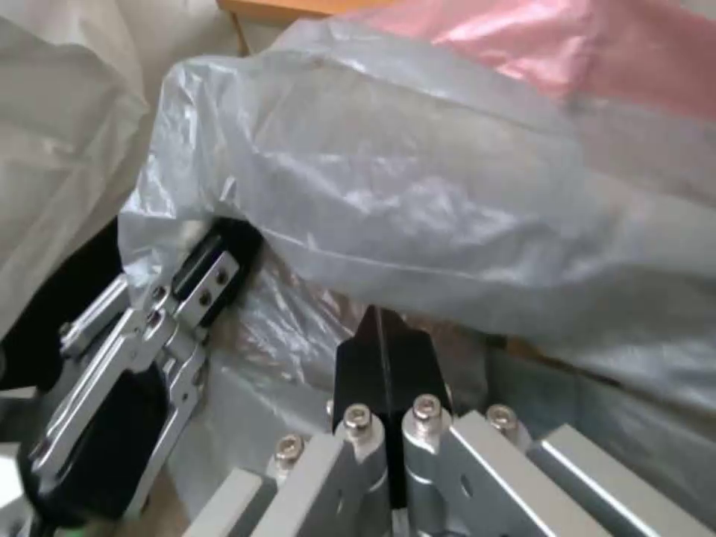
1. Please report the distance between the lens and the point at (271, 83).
About 10.8 cm.
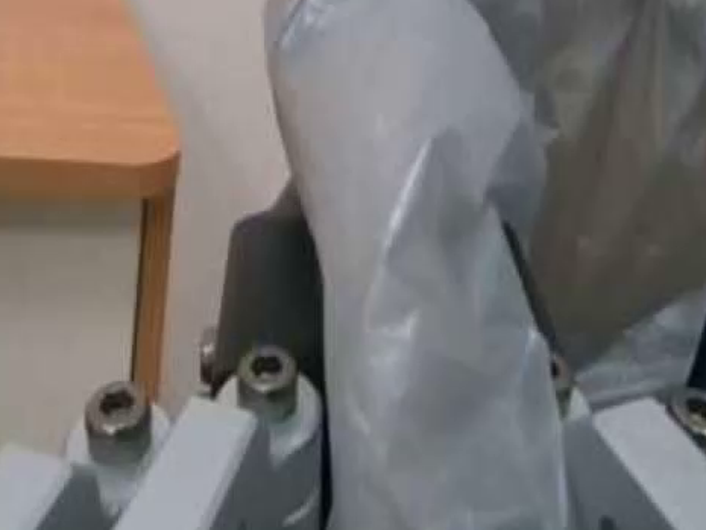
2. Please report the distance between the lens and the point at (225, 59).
About 63.4 cm.
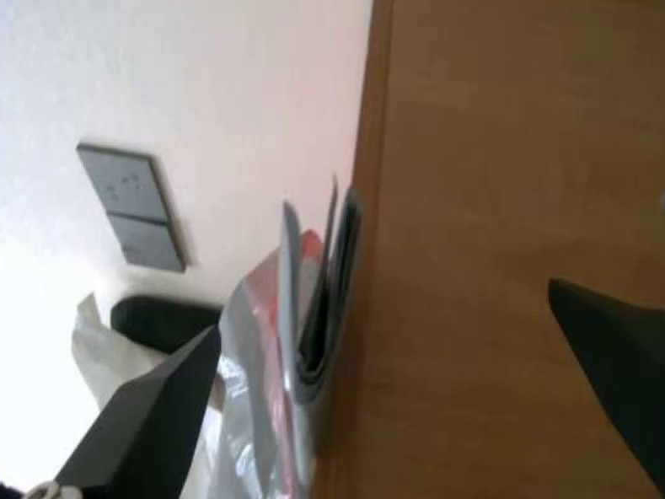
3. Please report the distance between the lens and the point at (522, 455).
About 13.4 cm.
